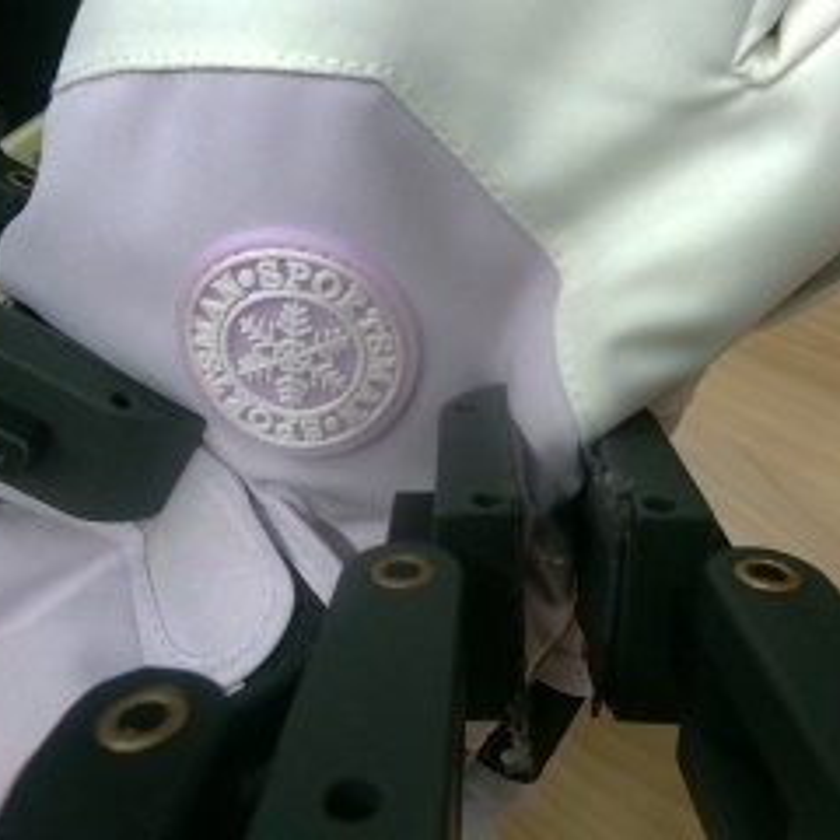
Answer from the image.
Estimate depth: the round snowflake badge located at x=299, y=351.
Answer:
Measured from the camera, the round snowflake badge located at x=299, y=351 is 9.4 centimeters away.
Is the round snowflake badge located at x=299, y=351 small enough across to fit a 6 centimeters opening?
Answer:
Yes.
